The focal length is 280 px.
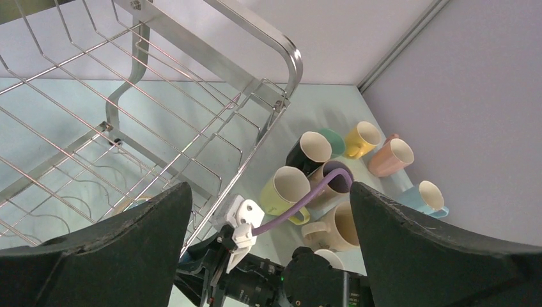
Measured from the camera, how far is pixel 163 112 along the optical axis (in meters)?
0.65

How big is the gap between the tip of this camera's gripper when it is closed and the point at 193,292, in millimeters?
272

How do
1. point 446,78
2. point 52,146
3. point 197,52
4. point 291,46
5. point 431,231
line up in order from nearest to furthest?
point 431,231 → point 291,46 → point 197,52 → point 52,146 → point 446,78

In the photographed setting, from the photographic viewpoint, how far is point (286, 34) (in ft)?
2.32

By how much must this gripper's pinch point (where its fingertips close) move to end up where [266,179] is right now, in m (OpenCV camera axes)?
(-0.012, 0.043, 0.523)

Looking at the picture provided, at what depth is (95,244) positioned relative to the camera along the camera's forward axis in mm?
71

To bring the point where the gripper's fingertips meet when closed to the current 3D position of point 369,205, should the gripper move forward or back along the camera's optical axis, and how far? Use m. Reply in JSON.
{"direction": "back", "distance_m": 0.029}

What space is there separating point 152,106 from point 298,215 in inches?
16.74

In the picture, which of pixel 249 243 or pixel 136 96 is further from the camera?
pixel 136 96

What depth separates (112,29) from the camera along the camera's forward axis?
544 millimetres

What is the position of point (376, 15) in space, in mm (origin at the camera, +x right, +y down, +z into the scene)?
(285, -384, 751)

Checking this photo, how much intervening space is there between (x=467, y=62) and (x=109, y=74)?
0.92 metres

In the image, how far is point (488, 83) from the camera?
2.334 feet

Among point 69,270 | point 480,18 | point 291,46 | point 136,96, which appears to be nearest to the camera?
point 69,270

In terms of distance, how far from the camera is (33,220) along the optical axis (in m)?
0.42

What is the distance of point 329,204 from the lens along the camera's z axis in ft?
2.03

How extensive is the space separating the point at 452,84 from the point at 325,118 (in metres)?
0.37

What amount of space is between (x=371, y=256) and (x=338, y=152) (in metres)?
0.66

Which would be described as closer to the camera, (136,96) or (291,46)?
(291,46)

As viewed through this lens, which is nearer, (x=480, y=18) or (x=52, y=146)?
(x=52, y=146)

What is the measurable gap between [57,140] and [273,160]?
460mm

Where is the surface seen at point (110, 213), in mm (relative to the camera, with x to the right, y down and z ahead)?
(-275, 100, 464)

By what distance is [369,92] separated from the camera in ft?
3.42

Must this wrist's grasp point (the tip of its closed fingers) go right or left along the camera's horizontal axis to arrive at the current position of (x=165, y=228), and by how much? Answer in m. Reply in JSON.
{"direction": "left", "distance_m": 0.042}

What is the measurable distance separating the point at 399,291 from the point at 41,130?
66.6cm

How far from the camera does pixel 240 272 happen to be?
0.32 meters

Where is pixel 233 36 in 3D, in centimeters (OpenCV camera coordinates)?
(-9.4, -28.3, 66.0)
